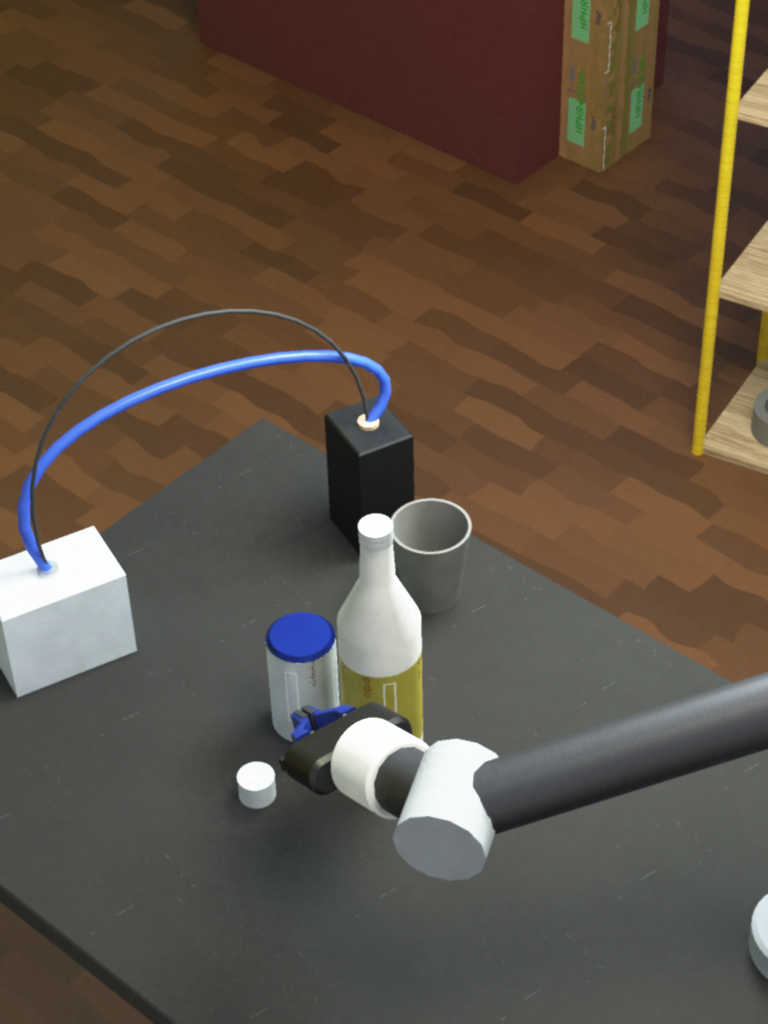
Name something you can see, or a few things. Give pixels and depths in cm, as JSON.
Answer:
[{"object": "cup", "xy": [431, 551], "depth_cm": 218.4}, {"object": "can", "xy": [301, 667], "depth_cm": 195.6}]

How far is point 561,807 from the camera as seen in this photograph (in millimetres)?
1627

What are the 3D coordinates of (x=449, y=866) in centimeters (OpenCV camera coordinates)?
(5.1, 27.7, 163.7)

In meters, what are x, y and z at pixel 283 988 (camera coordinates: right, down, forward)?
(-0.087, 0.415, 1.825)

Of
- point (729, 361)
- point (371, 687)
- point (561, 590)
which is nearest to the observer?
point (371, 687)

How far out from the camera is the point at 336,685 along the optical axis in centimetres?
200.8

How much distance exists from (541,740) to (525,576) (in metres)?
0.23

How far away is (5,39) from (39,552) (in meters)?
2.71

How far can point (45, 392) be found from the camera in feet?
11.78

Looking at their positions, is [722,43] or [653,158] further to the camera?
[722,43]

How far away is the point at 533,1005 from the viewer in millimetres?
1806

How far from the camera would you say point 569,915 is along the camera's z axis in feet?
6.15

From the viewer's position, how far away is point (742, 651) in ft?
10.16

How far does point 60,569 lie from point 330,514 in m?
0.33

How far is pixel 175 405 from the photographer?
11.667 feet

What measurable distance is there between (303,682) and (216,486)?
1.346 ft

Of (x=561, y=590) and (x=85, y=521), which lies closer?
(x=561, y=590)

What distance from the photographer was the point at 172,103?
4.28 m
